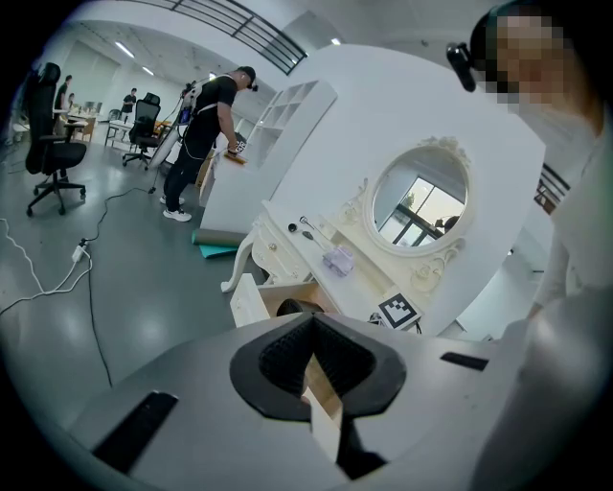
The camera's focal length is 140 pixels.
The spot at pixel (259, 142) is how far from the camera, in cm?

Looks like 149.6cm.

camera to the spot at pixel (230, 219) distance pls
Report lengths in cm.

It's roughly 134.0cm from the lens.

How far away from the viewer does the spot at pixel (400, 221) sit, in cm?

70.4cm.

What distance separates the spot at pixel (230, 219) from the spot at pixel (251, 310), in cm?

About 134.0cm apart.

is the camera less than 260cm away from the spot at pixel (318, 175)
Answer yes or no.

yes

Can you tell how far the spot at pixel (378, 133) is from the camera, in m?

I'd say 0.781m.

